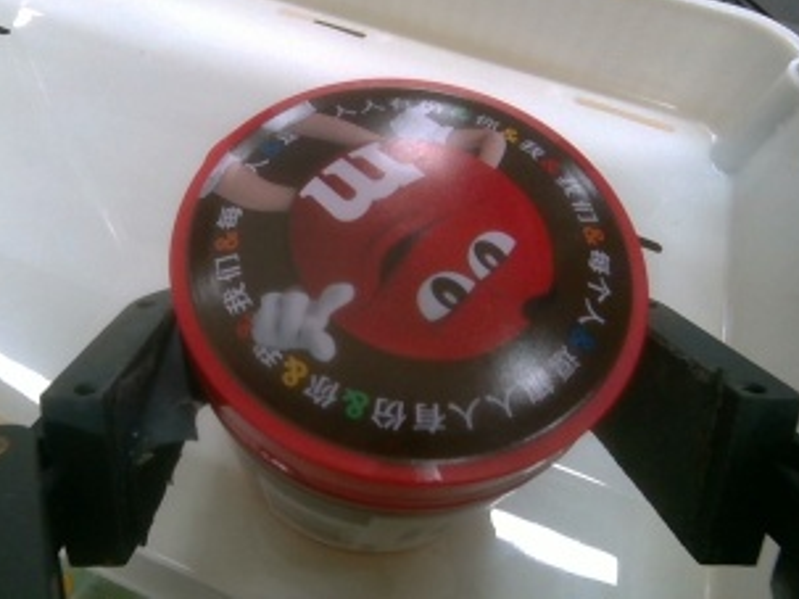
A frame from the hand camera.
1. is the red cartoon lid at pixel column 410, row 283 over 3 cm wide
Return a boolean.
True
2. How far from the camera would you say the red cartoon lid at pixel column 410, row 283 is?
Roughly 7.2 cm.
